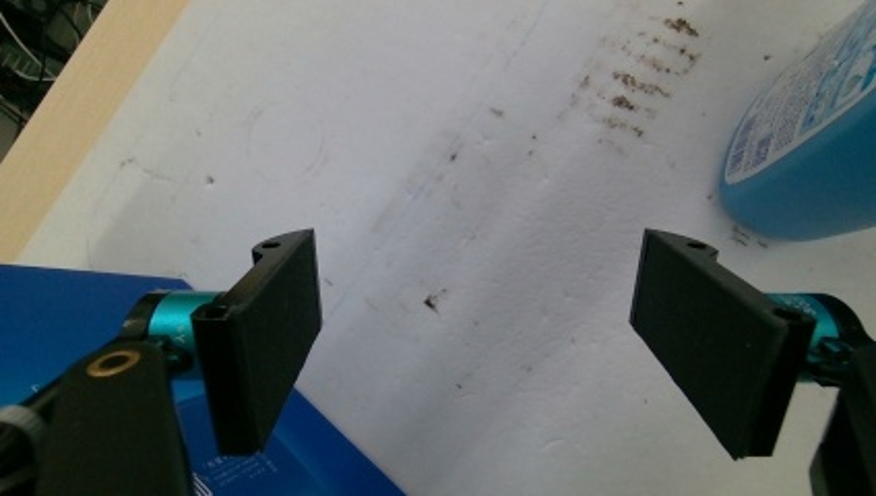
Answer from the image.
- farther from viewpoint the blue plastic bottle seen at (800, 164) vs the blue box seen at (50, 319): blue box
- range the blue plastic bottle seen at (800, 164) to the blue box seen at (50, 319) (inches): 10.6
